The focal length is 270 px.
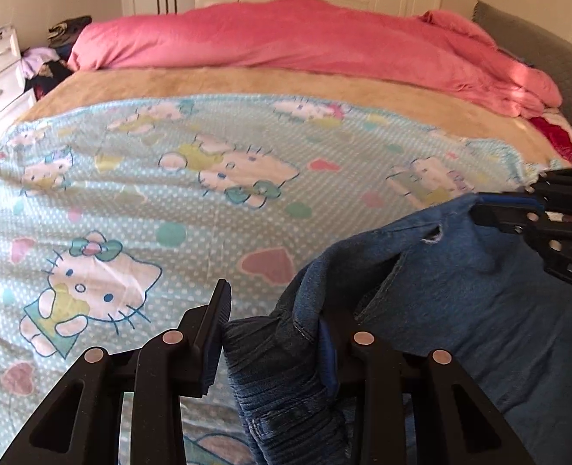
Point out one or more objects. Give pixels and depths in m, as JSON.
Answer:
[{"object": "tan blanket", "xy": [223, 82], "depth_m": 0.403}, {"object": "heaped pink duvet", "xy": [310, 43], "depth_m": 0.462}, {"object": "pale blue cartoon-cat sheet", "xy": [180, 207], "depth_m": 0.206}]

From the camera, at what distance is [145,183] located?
0.716 feet

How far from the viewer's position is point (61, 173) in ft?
0.72

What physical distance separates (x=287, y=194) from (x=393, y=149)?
0.559 feet

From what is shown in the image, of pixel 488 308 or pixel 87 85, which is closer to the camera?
pixel 488 308

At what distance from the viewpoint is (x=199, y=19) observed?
42.5 cm

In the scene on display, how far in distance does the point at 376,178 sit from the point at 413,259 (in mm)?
149

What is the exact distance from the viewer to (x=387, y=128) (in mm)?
339

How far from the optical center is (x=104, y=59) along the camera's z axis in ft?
1.46

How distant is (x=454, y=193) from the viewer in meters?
0.27

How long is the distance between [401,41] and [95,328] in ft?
2.62

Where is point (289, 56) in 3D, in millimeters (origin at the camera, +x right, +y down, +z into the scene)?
(13, -365, 468)

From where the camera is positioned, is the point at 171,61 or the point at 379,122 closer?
the point at 379,122

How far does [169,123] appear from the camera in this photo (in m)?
0.29

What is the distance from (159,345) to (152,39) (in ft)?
2.04

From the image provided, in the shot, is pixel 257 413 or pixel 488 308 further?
pixel 488 308

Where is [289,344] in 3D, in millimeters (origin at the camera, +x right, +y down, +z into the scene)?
(2, 40, 91)

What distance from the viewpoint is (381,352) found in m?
0.07
